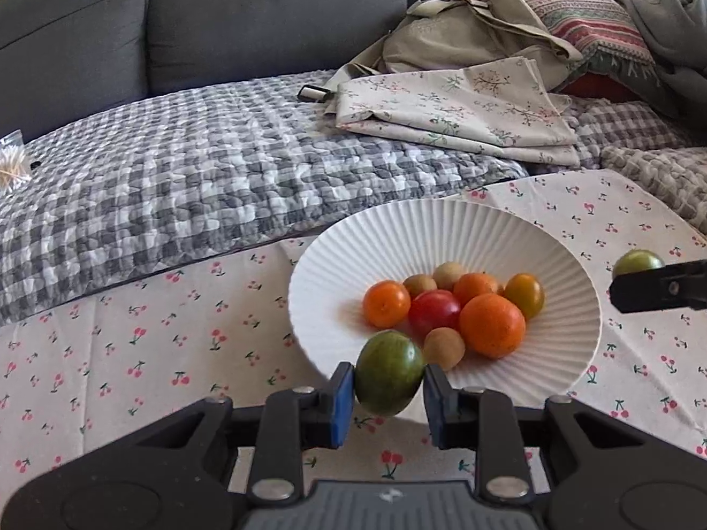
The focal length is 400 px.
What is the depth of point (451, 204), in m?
0.34
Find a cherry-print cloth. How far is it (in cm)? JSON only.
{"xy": [66, 381], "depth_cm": 23.6}
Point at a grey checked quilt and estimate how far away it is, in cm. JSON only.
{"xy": [137, 190], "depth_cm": 33.8}
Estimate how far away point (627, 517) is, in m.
0.05
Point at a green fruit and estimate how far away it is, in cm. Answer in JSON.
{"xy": [390, 363], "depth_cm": 14.3}
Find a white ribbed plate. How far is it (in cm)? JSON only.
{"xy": [396, 240], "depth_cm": 32.9}
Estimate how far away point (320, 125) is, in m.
0.45
